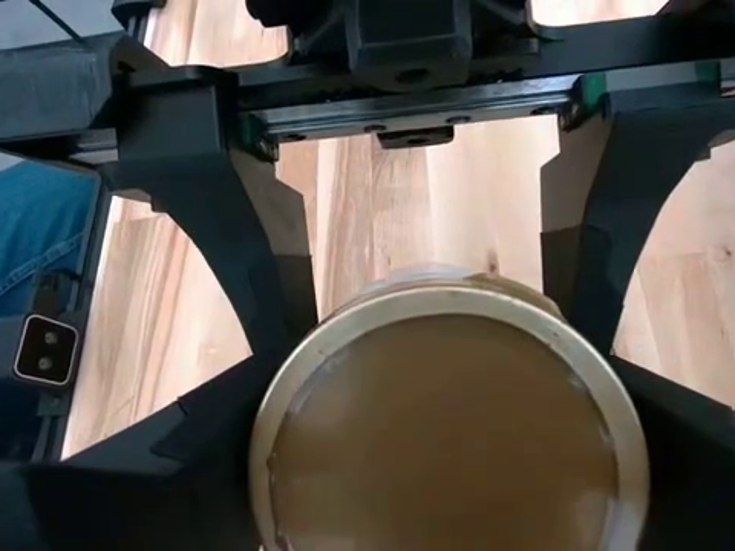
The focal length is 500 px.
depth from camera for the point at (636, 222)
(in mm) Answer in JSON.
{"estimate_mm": 103}
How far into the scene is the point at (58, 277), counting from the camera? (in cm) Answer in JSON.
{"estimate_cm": 39.4}
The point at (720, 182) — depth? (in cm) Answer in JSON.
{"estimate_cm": 33.2}
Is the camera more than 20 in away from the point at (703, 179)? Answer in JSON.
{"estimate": false}
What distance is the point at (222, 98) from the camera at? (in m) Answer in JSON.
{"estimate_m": 0.104}
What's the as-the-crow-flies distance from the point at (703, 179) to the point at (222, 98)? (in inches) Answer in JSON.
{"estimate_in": 13.9}
